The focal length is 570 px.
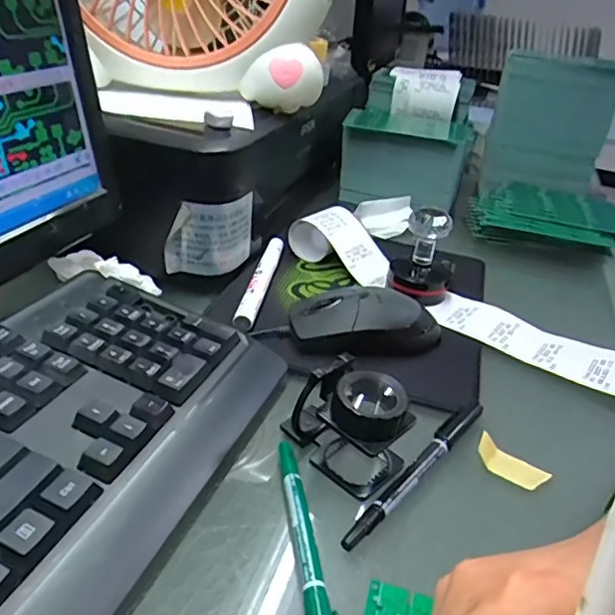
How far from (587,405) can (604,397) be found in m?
0.013

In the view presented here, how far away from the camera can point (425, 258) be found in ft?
1.589

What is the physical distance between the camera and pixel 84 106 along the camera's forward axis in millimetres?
375

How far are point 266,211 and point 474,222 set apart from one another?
0.241 m

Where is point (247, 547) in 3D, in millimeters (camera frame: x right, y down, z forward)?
(-29, 114, 269)

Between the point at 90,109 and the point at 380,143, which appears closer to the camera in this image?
the point at 90,109

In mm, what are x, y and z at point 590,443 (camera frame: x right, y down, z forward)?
(179, 86, 358)

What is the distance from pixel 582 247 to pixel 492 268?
0.320 ft

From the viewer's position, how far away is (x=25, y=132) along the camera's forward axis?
1.093 ft

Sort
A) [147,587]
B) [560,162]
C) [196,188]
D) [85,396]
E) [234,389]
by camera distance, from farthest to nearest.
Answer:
[560,162] > [196,188] > [234,389] > [85,396] > [147,587]

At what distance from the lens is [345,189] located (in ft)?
2.218

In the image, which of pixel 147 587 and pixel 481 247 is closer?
pixel 147 587

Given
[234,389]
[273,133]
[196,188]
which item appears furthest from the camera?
[273,133]

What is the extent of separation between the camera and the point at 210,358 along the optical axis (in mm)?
344

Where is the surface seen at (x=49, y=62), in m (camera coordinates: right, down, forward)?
(-0.157, -0.149, 0.343)

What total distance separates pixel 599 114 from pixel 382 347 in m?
0.513

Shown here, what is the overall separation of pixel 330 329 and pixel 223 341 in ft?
0.262

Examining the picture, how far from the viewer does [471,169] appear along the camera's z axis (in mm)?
894

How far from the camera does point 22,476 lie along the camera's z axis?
9.85 inches

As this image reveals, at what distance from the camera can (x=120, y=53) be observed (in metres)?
0.461

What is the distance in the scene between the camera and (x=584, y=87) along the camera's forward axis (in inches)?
26.42

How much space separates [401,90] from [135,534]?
63.3 centimetres

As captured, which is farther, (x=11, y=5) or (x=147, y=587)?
(x=11, y=5)
